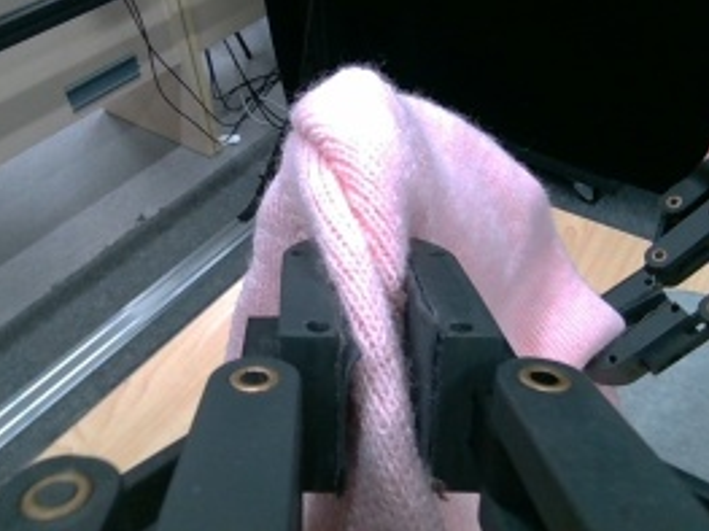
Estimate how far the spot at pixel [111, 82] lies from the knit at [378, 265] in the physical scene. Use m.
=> 1.53
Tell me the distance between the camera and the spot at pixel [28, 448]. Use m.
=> 1.11
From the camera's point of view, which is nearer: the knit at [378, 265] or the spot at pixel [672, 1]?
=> knit at [378, 265]
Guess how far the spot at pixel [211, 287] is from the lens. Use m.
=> 1.39
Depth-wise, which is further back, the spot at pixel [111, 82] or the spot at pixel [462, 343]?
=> spot at pixel [111, 82]
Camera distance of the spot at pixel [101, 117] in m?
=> 1.96
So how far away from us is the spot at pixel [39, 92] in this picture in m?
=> 1.26
